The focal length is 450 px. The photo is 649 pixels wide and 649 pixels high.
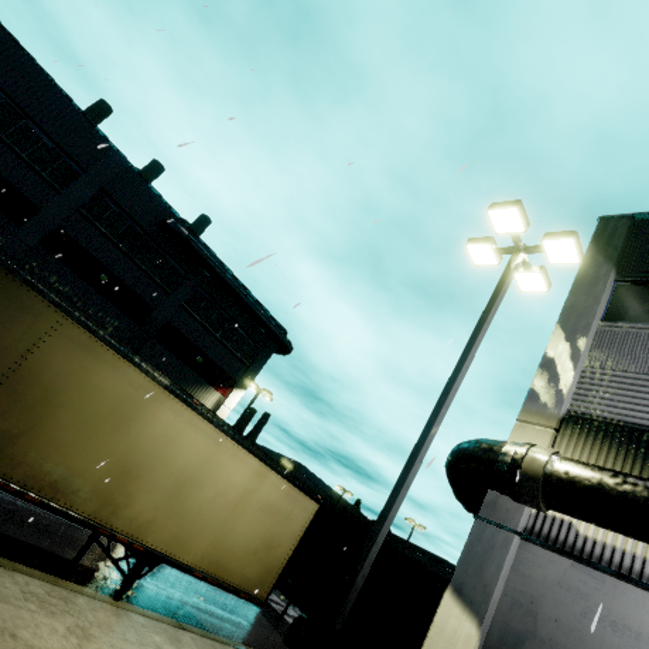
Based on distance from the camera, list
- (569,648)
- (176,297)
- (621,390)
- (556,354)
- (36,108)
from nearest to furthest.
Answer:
(569,648), (621,390), (556,354), (36,108), (176,297)

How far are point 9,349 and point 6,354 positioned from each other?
7 cm

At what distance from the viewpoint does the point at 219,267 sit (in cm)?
3160

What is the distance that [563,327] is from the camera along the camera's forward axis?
37.9ft

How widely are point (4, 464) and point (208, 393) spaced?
25.8 meters

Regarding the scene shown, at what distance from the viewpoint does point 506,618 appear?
8.21 m

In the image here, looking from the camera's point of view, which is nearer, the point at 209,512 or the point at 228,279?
the point at 209,512

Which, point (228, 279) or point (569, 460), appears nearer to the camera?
point (569, 460)

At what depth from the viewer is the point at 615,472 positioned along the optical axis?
294 inches

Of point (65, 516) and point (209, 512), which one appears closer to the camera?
point (65, 516)

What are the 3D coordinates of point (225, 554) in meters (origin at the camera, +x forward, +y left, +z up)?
(10.23, 2.14, -5.14)

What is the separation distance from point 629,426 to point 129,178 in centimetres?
2899

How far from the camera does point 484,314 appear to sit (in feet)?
28.6

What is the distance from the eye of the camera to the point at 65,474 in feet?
26.6

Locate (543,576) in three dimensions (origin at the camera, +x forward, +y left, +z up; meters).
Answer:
(8.31, -4.27, -4.88)

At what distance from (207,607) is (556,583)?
34.0 feet

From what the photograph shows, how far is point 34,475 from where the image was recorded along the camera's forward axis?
25.7ft

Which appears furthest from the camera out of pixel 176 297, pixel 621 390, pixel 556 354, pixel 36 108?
pixel 176 297

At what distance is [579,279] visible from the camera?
485 inches

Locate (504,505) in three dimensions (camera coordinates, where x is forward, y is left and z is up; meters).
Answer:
(9.41, -3.93, -3.94)

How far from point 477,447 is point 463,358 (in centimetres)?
234

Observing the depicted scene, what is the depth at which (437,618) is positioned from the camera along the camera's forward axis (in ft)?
28.7

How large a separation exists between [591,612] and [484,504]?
2.71 m
